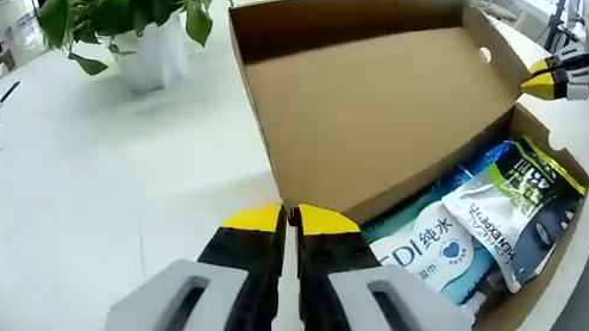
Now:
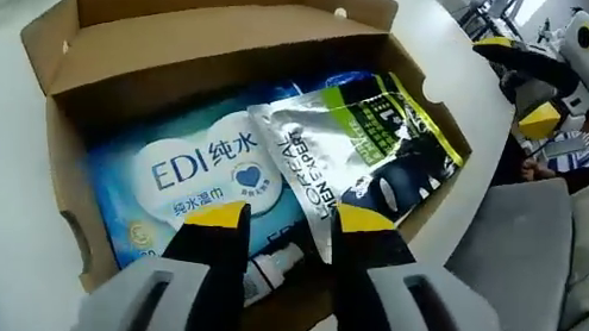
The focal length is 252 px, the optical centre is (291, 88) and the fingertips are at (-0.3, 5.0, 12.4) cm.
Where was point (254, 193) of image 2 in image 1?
[457, 261]
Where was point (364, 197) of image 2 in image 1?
[527, 240]
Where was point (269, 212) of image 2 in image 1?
[468, 271]
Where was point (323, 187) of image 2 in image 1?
[503, 242]
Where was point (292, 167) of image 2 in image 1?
[481, 234]
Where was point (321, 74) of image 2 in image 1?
[480, 155]
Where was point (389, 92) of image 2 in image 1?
[527, 154]
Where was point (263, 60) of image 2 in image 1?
[449, 159]
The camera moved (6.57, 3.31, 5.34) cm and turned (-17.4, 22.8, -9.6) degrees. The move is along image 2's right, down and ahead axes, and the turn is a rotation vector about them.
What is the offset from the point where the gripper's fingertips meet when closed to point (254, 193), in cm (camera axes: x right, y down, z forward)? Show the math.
Match in image 1: (457, 261)
Lens distortion: too large to triangulate
Depth ≈ 14.7 cm
Right of the camera ≈ -2.3 cm
Down from the camera ≈ 6.6 cm
From the fingertips = (right, down, depth) - fingertips = (-2.3, 6.6, 14.7) - (-0.3, 5.0, 12.4) = (-2.0, 1.6, 2.3) cm
Is that point where the fingertips would close? no
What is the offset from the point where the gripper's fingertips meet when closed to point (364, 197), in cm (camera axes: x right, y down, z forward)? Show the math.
Match in image 1: (527, 240)
Lens distortion: too large to triangulate
Depth ≈ 14.8 cm
Right of the camera ≈ 4.8 cm
Down from the camera ≈ 7.0 cm
From the fingertips = (right, down, depth) - fingertips = (4.8, 7.0, 14.8) - (-0.3, 5.0, 12.4) = (5.1, 2.0, 2.4) cm
Is that point where the fingertips would close? no
